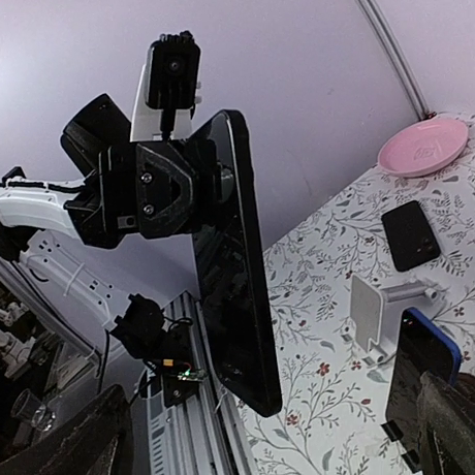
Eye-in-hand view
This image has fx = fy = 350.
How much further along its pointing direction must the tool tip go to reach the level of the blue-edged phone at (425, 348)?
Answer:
The blue-edged phone at (425, 348): 111 mm.
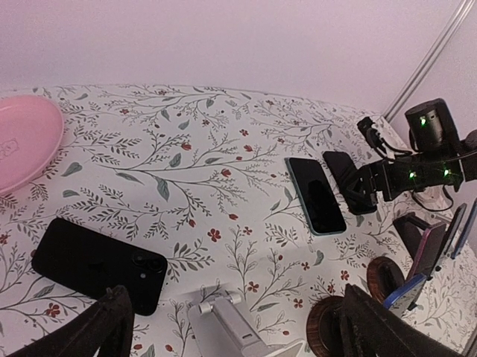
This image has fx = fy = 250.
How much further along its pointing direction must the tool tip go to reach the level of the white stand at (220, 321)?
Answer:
The white stand at (220, 321): 68 mm.
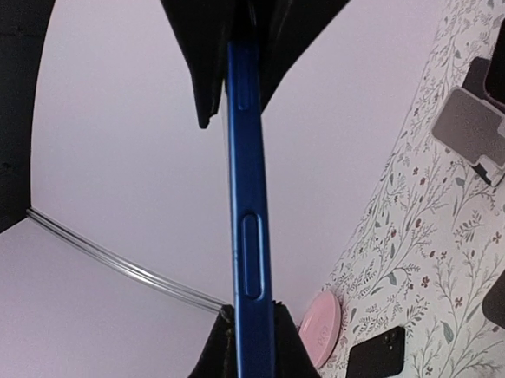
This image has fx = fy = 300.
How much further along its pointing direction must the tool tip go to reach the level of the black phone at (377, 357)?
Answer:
The black phone at (377, 357): 128 mm.
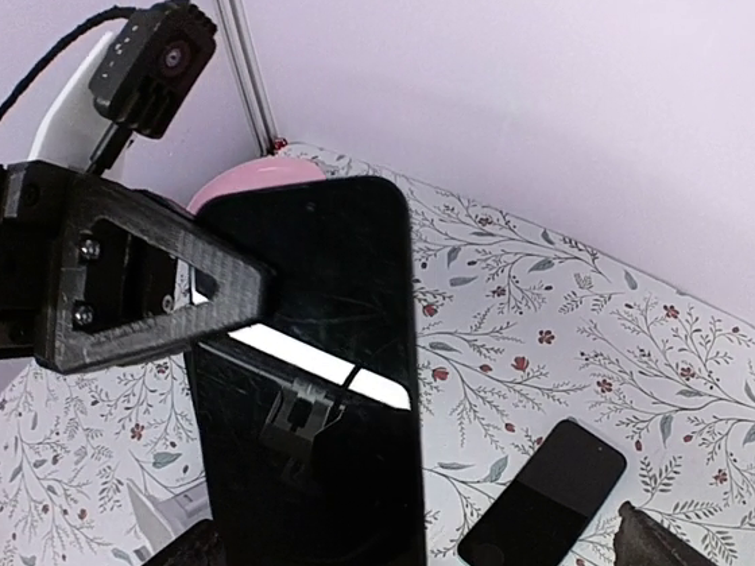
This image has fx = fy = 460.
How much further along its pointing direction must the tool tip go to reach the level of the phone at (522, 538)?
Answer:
The phone at (522, 538): 144 mm.
